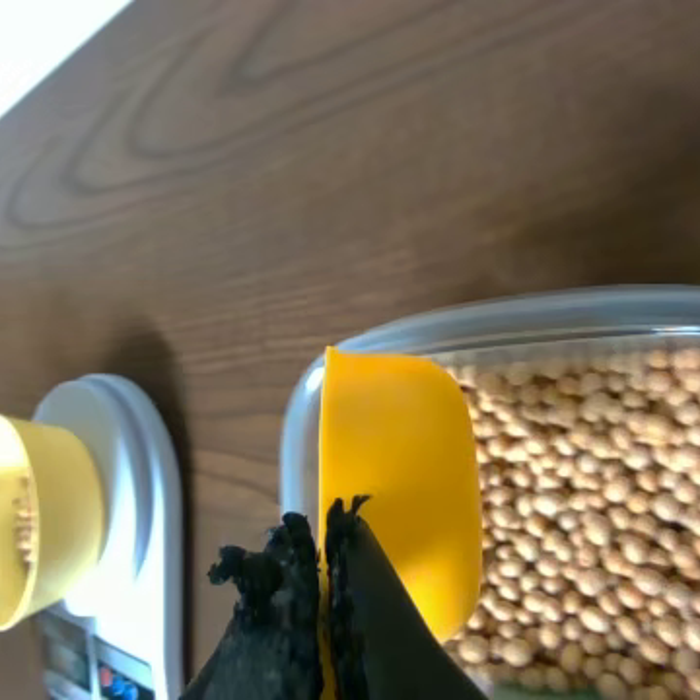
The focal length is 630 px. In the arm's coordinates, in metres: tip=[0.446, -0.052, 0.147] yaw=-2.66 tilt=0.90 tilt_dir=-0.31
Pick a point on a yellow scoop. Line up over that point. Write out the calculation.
Yellow scoop: at (395, 424)
Going straight down, the gripper lands at: (573, 518)
Error right in the image ~ 0.001 m
Error up in the image ~ 0.023 m
Image right, in the arm's axes = (cos(yaw), sin(yaw)) = (cos(-2.66), sin(-2.66)) = (-0.886, -0.463)
Image up, in the arm's axes = (-sin(yaw), cos(yaw)) = (0.463, -0.886)
Move = error right * image right + error up * image up = 0.001 * (-0.886, -0.463) + 0.023 * (0.463, -0.886) = (0.010, -0.021) m
Goal = tip + move = (0.446, -0.052) + (0.010, -0.021) = (0.456, -0.073) m
Distance to move = sqrt(0.010**2 + (-0.021)**2) = 0.023 m
Lined up already (within 0.02 m)? 0.023 >= 0.02, so no
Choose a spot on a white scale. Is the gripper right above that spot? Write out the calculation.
White scale: at (123, 603)
Going straight down, the gripper lands at: (573, 518)
Error right in the image ~ -0.272 m
Error up in the image ~ -0.071 m
Image right, in the arm's axes = (cos(yaw), sin(yaw)) = (cos(-2.66), sin(-2.66)) = (-0.886, -0.463)
Image up, in the arm's axes = (-sin(yaw), cos(yaw)) = (0.463, -0.886)
Move = error right * image right + error up * image up = -0.272 * (-0.886, -0.463) + (-0.071) * (0.463, -0.886) = (0.208, 0.189) m
Goal = tip + move = (0.446, -0.052) + (0.208, 0.189) = (0.654, 0.137) m
Distance to move = sqrt(0.208**2 + 0.189**2) = 0.281 m
Lined up (within 0.02 m)? 0.281 >= 0.02, so no
